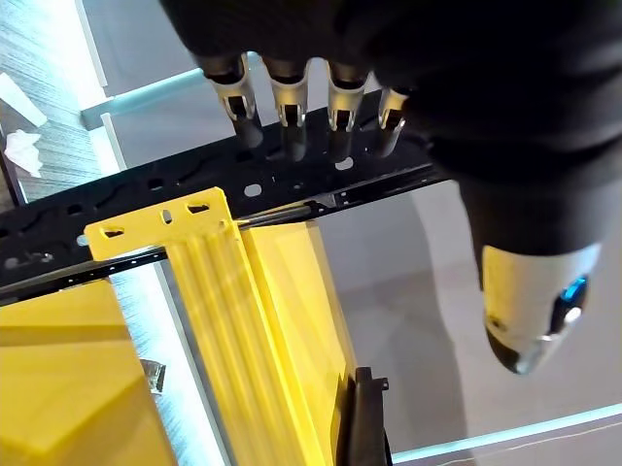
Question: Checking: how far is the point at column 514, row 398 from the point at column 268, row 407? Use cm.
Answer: 92.0 cm

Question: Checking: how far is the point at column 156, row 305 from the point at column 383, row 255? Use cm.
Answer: 67.3 cm

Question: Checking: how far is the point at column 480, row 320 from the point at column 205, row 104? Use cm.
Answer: 92.5 cm

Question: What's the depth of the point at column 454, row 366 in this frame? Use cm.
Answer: 83.9 cm

